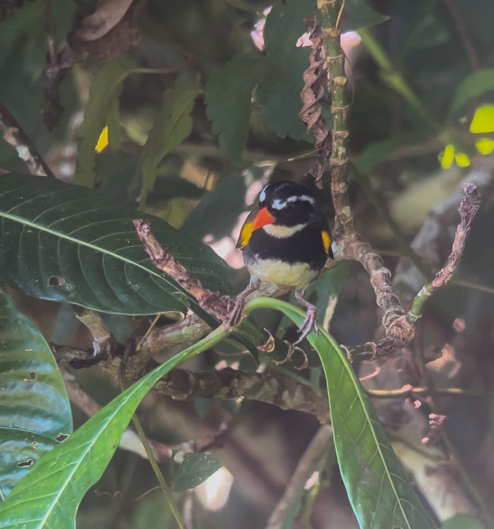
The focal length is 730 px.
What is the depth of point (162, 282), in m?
0.421
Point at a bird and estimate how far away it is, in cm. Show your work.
Pixel: (285, 244)
Edge pixels: (280, 182), (295, 344)
Span in the image = sqrt((295 - 280)**2 + (344 - 182)**2) = 163 px
True span ~ 10.7 cm
Distance = focal length * true span / span in the image = 730 * 10.7 / 163 = 47.9 cm
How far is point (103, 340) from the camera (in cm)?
44.8
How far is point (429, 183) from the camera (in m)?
0.650
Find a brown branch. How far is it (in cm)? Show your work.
Pixel: (205, 381)
Edge pixels: (53, 352), (328, 407)
Span in the image = sqrt((328 - 53)**2 + (407 - 352)**2) = 280 px
True span ~ 18.7 cm
Distance = focal length * true span / span in the image = 730 * 18.7 / 280 = 48.8 cm
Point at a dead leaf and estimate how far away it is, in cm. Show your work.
Pixel: (316, 99)
Edge pixels: (312, 18), (319, 187)
Span in the image = sqrt((319 - 312)**2 + (187 - 18)**2) = 169 px
True span ~ 9.2 cm
Distance = focal length * true span / span in the image = 730 * 9.2 / 169 = 39.7 cm
